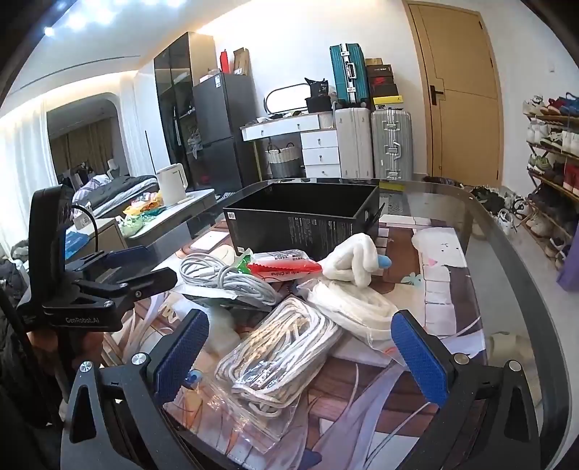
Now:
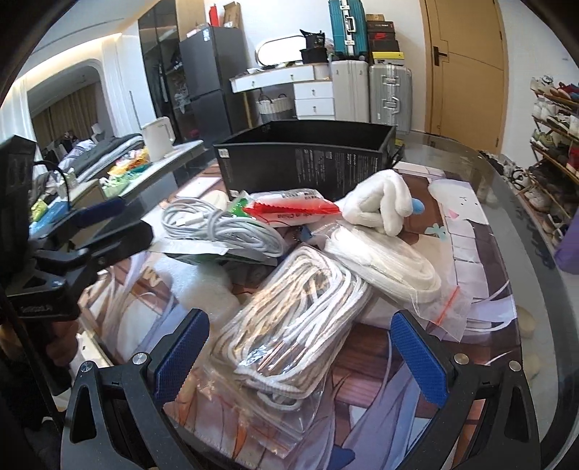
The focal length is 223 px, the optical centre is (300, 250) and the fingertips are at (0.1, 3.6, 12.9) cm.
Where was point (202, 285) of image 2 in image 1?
[211, 322]
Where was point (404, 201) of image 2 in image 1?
[370, 260]
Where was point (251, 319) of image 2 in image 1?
[248, 350]
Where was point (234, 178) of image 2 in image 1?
[240, 236]
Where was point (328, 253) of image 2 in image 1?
[309, 303]
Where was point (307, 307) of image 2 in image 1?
[291, 343]
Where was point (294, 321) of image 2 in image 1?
[280, 353]
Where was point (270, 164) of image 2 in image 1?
[269, 227]
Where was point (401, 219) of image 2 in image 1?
[369, 274]
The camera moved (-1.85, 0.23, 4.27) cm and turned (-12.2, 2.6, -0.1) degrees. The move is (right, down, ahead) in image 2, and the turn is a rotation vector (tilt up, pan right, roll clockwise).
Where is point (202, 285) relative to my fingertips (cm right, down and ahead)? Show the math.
Match in image 1: (211, 322)
Lens distortion: too large to triangulate
Estimated depth ~ 13.7 cm
Right of the camera ~ -6.6 cm
Down from the camera ~ 2.3 cm
From the fingertips = (right, down, depth) - fingertips = (-6.6, 2.3, 13.7) - (0.1, 3.6, 12.9) = (-6.7, -1.3, 0.8) cm
Would closing now pinch that exact spot? no
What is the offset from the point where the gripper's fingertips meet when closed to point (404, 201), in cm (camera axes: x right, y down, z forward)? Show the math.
Match in image 1: (370, 260)
Lens distortion: too large to triangulate
Estimated depth ~ 12.8 cm
Right of the camera ~ 6.6 cm
Down from the camera ~ -3.1 cm
From the fingertips = (right, down, depth) - fingertips = (6.6, -3.1, 12.8) - (0.1, 3.6, 12.9) = (6.5, -6.7, -0.1) cm
Would closing now pinch that exact spot? no
